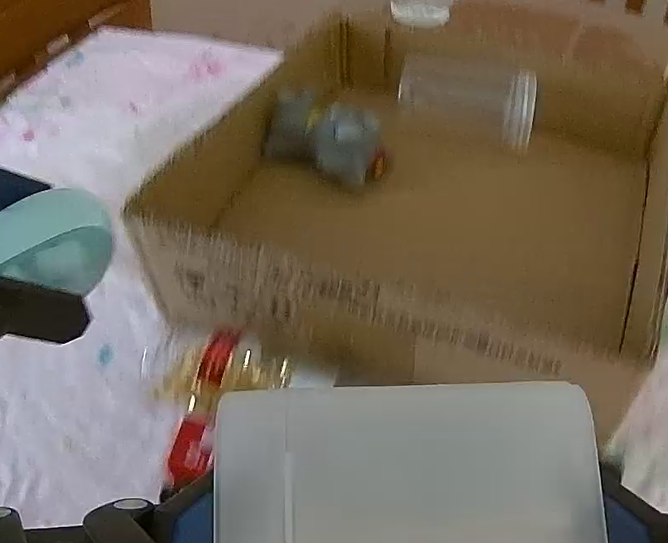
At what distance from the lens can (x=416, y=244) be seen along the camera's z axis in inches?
14.05

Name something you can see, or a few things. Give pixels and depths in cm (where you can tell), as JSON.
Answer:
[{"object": "pink cloth", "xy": [14, 376], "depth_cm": 32.9}, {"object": "white case", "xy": [411, 502], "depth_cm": 10.9}, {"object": "box", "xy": [403, 290]}, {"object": "grey toy", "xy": [331, 138], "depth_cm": 37.1}, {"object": "blue ball", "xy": [52, 248], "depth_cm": 18.5}]

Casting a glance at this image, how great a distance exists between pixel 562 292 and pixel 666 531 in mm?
253

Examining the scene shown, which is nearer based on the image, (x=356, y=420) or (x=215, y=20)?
(x=356, y=420)

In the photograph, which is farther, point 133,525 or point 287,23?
point 287,23

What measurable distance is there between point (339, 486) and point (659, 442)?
0.240 m

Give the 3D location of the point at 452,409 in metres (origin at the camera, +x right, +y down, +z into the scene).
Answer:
(0.023, 0.027, 0.118)

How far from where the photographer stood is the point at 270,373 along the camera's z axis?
0.275 meters

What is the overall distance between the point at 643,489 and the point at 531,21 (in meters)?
0.496

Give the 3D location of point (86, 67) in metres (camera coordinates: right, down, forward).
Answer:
(-0.242, -0.199, 0.555)

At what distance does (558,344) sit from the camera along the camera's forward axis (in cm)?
22.9

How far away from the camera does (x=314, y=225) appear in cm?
37.1

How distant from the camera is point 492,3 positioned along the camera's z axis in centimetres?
62.1

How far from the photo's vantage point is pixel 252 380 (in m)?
0.274

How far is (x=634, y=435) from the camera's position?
11.24 inches

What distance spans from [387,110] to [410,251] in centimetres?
15.1

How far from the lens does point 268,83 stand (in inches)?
15.33

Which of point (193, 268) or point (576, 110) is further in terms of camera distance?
point (576, 110)
